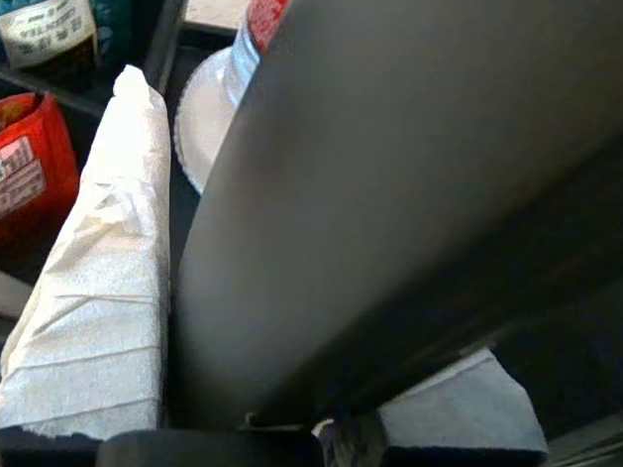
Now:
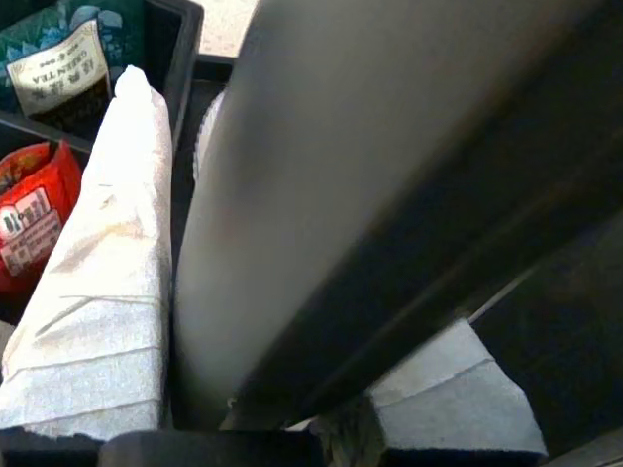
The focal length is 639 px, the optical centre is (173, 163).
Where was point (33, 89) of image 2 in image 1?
[20, 43]
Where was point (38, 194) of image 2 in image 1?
[21, 143]
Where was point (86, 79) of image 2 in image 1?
[73, 37]
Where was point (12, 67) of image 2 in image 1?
[1, 20]
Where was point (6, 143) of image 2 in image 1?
out of view
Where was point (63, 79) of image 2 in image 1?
[51, 35]
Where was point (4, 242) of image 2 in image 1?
out of view
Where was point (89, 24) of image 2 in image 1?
out of view
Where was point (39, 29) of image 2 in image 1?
out of view
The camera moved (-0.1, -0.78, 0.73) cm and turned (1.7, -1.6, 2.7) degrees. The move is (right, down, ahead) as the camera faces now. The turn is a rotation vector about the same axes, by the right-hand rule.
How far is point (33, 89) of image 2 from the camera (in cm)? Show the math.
In image 1: (20, 43)
Lens distortion: small
Without the rotation = (20, 43) rotated by (-1.7, 1.6, -2.7) degrees = (34, 70)
Disparity in y = 70 - 89 = -19 px
Pixels from centre = 70 - 163 = -93 px
Depth = (focal length · move down - pixels from centre · move ahead) / disparity = (639 · (-0.78) - (-93) · 0.73) / (-19) = (-498.42 - (-67.89)) / (-19) = -430.53 / (-19) = 22.7 cm
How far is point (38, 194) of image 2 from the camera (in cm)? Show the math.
In image 1: (21, 143)
Lens distortion: small
Without the rotation = (21, 143) rotated by (-1.7, 1.6, -2.7) degrees = (39, 169)
Disparity in y = 169 - 194 = -25 px
Pixels from centre = 169 - 163 = 6 px
Depth = (focal length · move down - pixels from centre · move ahead) / disparity = (639 · (-0.78) - 6 · 0.73) / (-25) = (-498.42 - 4.38) / (-25) = -502.8 / (-25) = 20.1 cm
